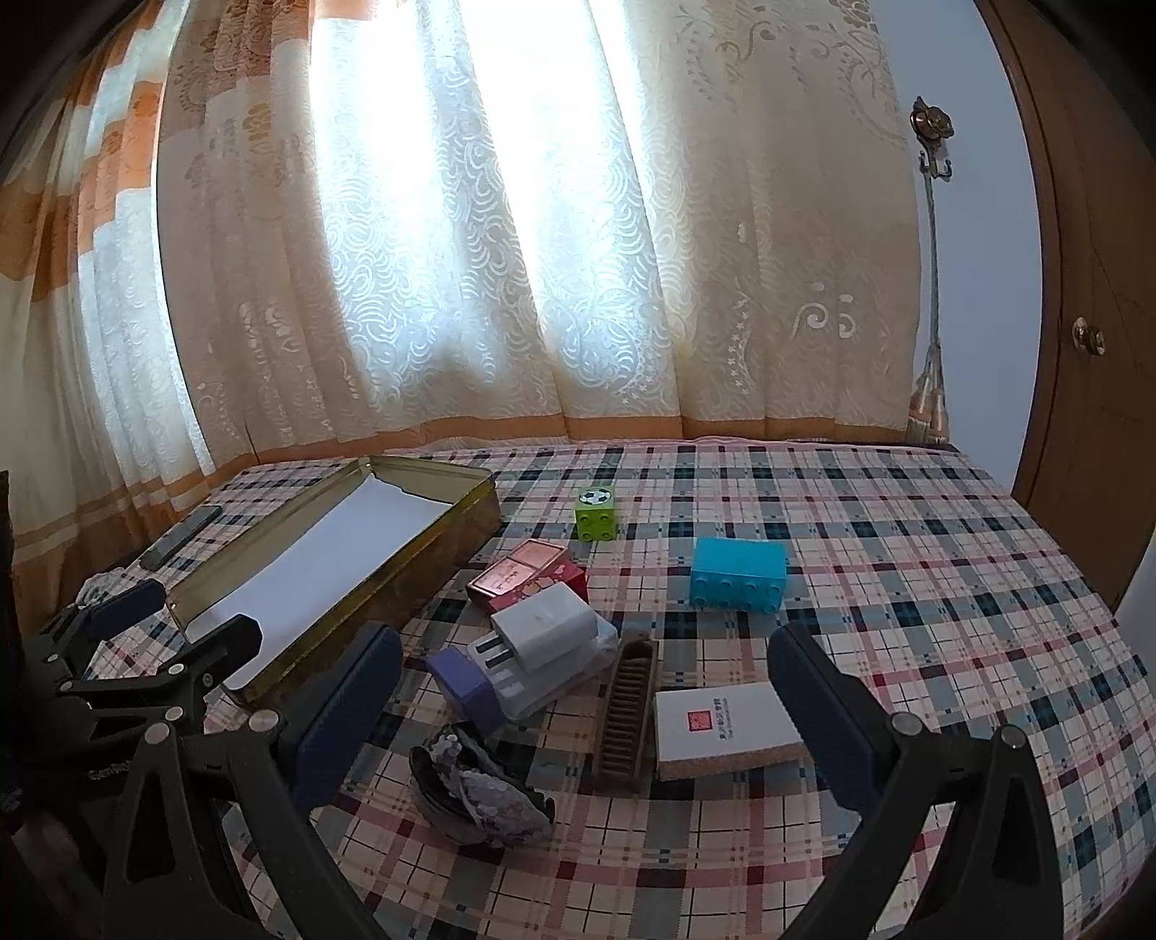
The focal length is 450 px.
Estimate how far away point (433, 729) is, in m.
0.218
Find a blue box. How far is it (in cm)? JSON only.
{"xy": [732, 573], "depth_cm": 26.7}
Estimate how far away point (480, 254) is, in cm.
43.7
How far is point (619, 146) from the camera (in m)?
0.356
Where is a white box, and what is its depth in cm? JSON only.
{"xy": [724, 729], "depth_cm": 17.8}
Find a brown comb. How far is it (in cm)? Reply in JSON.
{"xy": [628, 706], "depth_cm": 21.2}
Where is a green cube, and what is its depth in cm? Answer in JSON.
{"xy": [596, 504], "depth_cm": 36.1}
